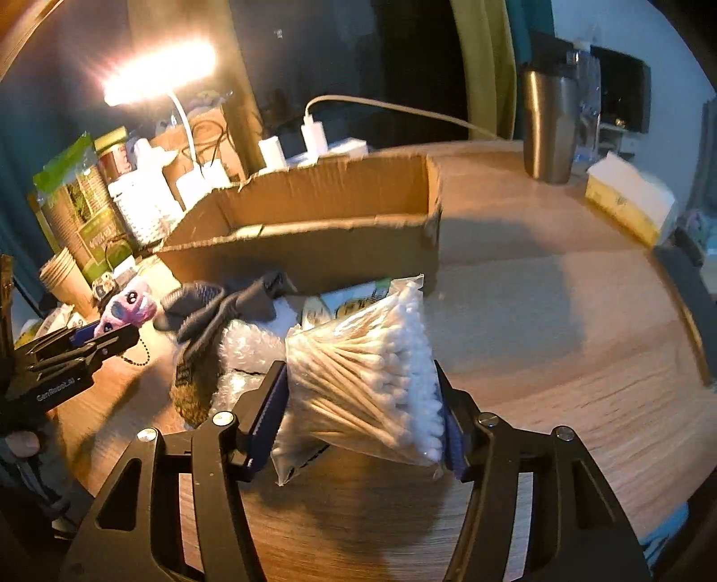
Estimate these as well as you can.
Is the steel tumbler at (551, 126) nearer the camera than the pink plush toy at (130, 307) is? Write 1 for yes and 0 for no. 0
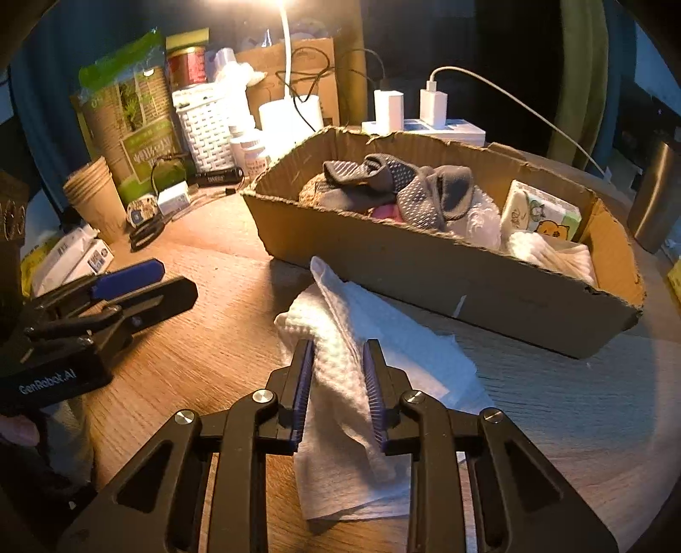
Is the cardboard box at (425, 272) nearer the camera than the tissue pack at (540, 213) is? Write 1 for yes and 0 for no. 1
